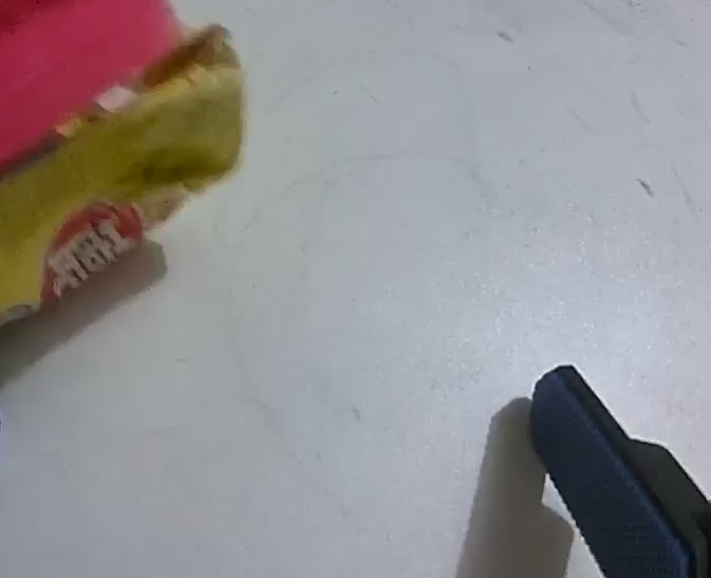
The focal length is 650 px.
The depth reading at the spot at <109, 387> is 0.131 meters.
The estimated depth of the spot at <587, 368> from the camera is 0.144 meters.
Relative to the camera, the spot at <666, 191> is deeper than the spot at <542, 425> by 0.050 meters.
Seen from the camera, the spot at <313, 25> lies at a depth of 0.196 meters.
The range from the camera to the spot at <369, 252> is 0.155 meters.
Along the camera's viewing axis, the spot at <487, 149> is 0.175 meters out.
